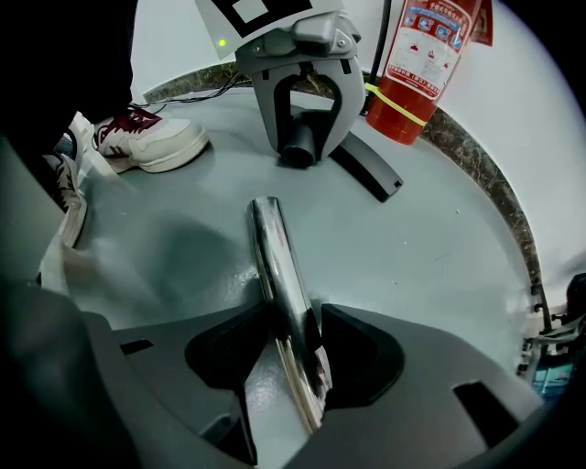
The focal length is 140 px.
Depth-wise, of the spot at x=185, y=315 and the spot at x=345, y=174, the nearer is the spot at x=185, y=315.
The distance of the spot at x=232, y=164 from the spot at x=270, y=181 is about seven centimetres.
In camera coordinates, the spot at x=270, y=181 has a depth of sixteen centimetres.
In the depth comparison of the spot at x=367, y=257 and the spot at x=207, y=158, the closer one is the spot at x=367, y=257.
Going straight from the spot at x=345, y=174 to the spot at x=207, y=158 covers twenty centimetres.
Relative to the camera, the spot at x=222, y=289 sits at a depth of eleven centimetres.
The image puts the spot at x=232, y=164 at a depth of seventeen centimetres.
